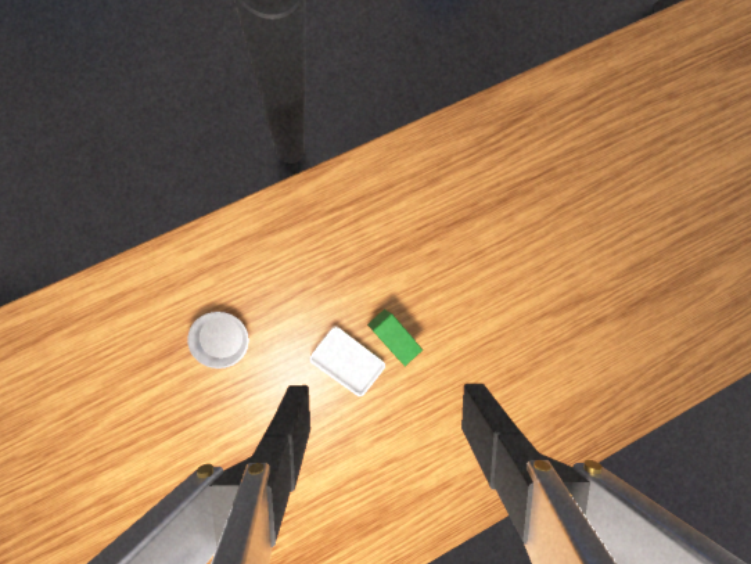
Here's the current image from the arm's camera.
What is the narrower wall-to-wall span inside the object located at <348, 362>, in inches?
2 inches
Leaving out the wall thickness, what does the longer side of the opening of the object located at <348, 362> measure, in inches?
4 inches
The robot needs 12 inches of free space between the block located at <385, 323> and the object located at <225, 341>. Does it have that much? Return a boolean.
false
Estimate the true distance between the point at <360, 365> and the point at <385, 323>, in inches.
3 inches
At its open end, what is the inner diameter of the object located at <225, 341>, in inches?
3 inches
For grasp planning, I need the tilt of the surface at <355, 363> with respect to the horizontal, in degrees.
0°
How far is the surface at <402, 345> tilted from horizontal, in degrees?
0°
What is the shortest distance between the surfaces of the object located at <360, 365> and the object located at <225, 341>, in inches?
3 inches
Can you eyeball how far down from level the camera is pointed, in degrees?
78°
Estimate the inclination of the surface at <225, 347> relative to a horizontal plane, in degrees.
0°
